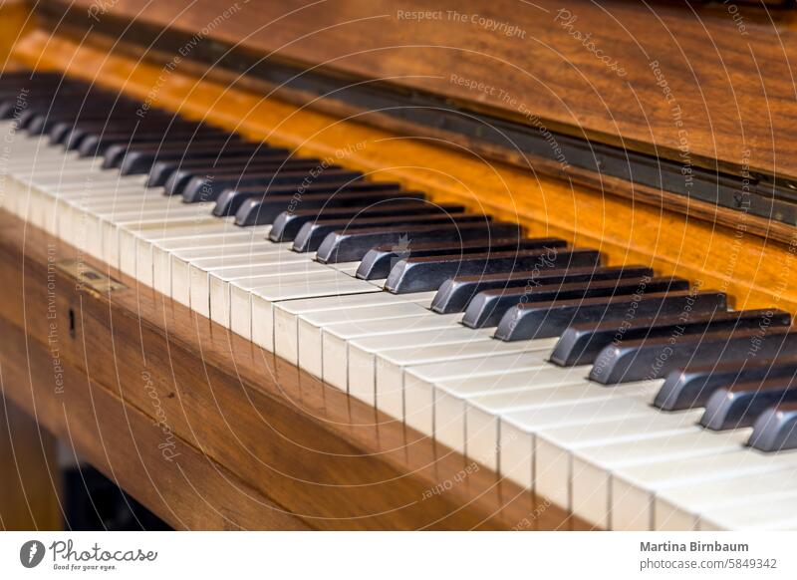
### Check whether the distance from the camera to the white key located at 633,455 is below 1300mm. Answer yes or no.
Yes.

### Could you work out the distance between the black key located at 654,327 and the white key located at 633,455? Give it in millimetres.
About 86mm apart.

### Please compare the spot at pixel 734,290 and the spot at pixel 651,482 and say which is nearer to the camera.
The spot at pixel 651,482 is in front.

### distance camera the black key located at 654,327
Give it in millimetres.
It's roughly 596mm from the lens.

### What's the straight distance from the spot at pixel 202,302 over to the spot at pixel 336,332? Give it in millimetres.
Roughly 103mm in a straight line.

